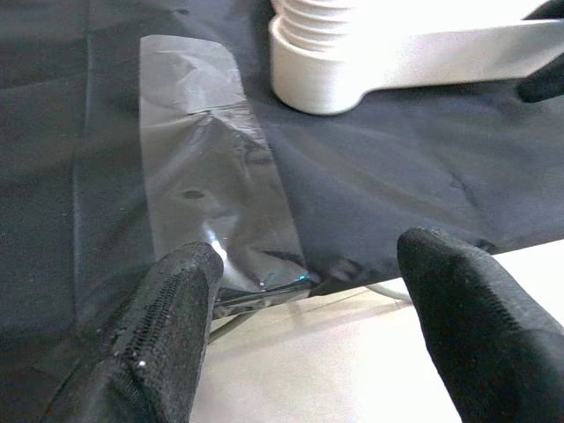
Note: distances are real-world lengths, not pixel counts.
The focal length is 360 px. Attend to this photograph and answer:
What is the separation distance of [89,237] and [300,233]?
9.0cm

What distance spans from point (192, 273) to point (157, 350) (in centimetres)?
2.3

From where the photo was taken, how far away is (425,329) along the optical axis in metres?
0.083

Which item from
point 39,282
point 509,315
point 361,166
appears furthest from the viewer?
point 361,166

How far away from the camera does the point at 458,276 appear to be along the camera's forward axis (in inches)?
2.85

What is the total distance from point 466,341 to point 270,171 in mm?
124

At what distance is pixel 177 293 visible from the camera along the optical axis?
2.83 inches

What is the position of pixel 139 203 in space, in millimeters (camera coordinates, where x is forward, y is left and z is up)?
(161, 65, 3)

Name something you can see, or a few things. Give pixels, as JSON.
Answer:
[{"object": "clear plastic bag", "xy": [211, 176]}]

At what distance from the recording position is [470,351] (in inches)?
2.61

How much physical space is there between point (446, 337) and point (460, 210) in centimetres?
12.3

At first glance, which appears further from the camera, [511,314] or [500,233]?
[500,233]

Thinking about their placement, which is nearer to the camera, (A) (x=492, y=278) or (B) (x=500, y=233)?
(A) (x=492, y=278)

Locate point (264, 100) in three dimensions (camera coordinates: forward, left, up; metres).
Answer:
(0.215, 0.012, 0.065)

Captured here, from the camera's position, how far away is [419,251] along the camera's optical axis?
9.0cm

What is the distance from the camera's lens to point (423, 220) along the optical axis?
0.173 meters

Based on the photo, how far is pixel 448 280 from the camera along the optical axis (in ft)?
0.249

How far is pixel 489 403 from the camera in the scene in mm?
61
